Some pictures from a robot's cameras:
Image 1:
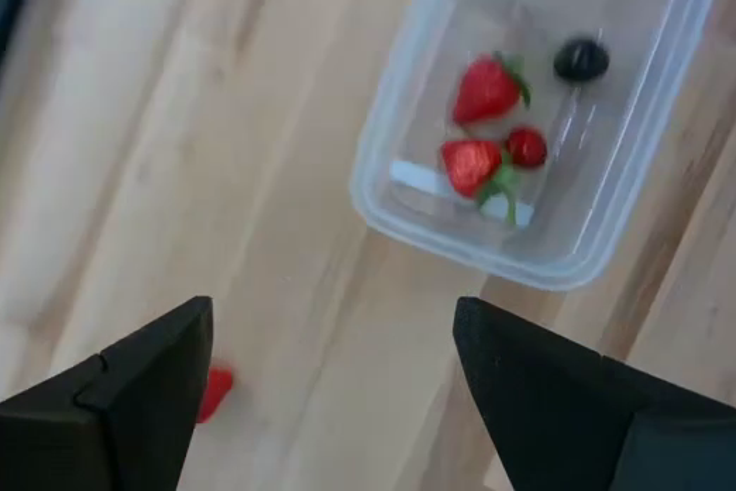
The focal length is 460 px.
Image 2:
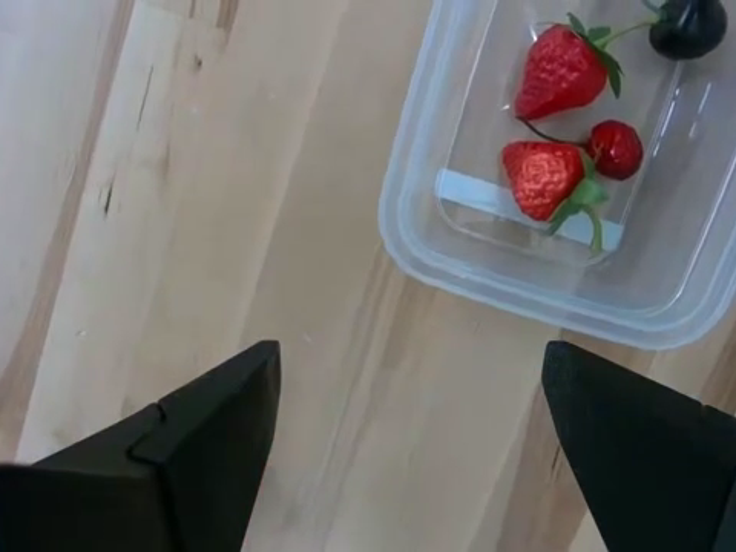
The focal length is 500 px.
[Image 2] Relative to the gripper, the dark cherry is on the right.
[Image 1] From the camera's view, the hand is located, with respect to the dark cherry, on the left.
